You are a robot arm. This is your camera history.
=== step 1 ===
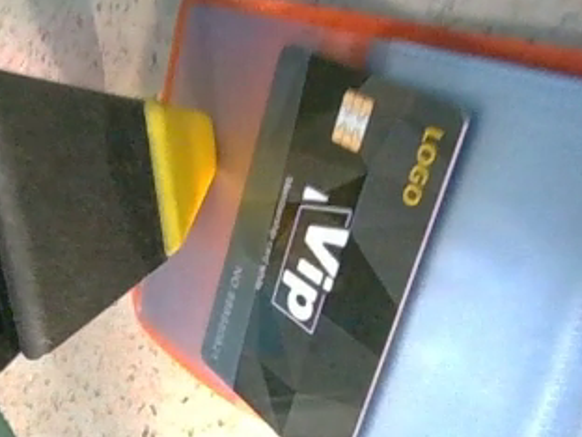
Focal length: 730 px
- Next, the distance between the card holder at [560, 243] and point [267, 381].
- 7.7 centimeters
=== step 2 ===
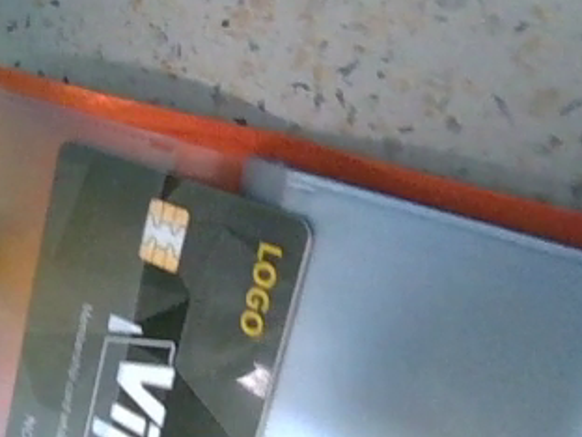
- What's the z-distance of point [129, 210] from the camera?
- 13.0 centimeters
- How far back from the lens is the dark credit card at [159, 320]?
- 12.7 centimeters
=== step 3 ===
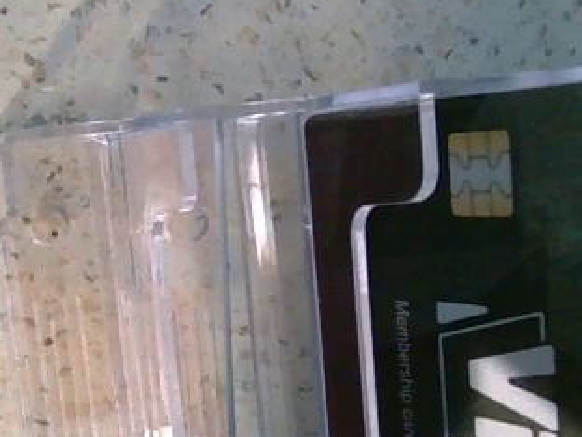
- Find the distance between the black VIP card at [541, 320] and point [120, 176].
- 8.9 centimeters
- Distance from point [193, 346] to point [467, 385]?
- 7.2 centimeters
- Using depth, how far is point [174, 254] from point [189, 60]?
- 4.1 centimeters
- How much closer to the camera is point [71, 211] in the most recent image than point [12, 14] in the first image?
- 15.8 centimeters
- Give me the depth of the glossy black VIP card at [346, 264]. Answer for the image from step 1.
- 15.7 centimeters
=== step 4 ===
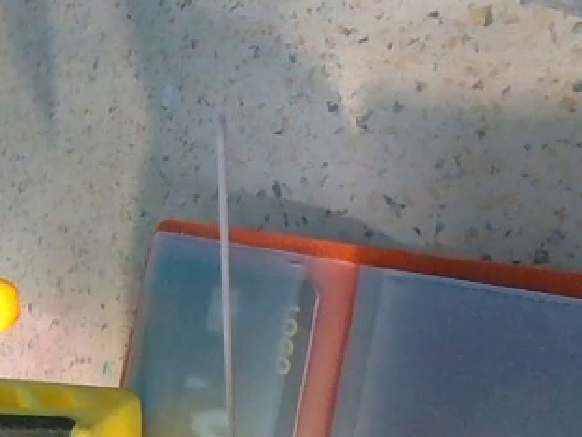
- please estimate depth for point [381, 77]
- 17.4 centimeters
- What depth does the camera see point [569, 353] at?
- 12.0 centimeters
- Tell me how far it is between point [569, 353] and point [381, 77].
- 8.0 centimeters
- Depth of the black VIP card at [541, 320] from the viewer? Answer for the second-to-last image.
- 9.4 centimeters
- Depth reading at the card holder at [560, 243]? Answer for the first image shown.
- 13.2 centimeters
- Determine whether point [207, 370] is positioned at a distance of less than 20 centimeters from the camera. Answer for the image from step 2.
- yes
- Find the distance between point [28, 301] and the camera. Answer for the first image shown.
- 14.2 centimeters
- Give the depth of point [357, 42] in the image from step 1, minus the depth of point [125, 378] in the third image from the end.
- 2.8 centimeters
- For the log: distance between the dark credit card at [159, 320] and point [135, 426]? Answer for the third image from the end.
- 2.1 centimeters
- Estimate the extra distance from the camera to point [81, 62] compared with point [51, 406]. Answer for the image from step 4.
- 15.5 centimeters
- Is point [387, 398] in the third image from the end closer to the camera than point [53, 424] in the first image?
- yes
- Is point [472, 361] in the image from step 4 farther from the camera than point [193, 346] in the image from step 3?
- no
